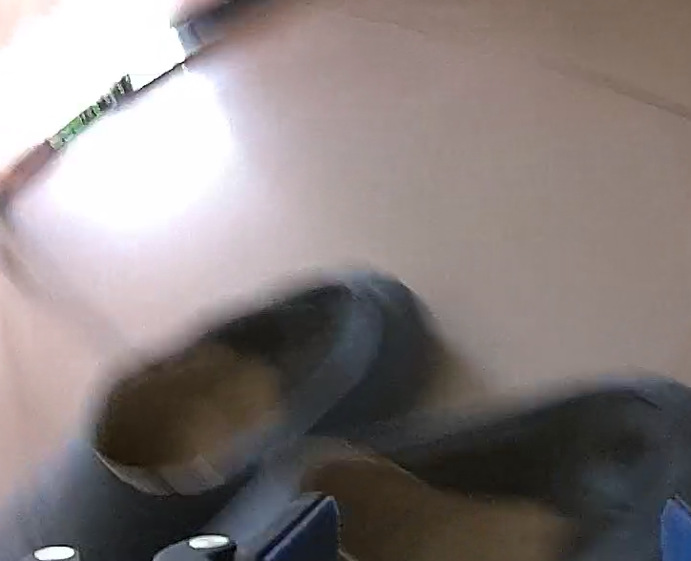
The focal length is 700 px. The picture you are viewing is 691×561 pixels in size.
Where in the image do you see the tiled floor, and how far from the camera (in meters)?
(526, 138), 0.396 meters

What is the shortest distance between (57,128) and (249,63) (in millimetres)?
222

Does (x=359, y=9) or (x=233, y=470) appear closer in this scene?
(x=233, y=470)

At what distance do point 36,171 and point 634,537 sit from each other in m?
0.595

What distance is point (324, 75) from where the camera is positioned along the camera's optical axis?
1.690 ft

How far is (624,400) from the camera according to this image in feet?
0.768

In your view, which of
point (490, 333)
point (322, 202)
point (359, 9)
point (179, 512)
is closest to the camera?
point (179, 512)

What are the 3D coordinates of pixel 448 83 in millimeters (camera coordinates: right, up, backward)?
(65, 132, -455)

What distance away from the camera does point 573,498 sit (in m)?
0.232

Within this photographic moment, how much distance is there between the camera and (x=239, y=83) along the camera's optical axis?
21.92 inches

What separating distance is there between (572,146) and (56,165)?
17.84 inches

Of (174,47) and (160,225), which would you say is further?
(174,47)

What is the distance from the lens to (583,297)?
12.38 inches

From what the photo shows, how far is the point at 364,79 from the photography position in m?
0.493

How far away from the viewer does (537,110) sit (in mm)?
408

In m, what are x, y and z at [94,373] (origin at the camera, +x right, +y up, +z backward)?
(-0.157, -0.054, -0.415)

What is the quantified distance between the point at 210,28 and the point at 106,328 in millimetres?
351

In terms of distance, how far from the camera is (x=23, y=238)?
1.810ft
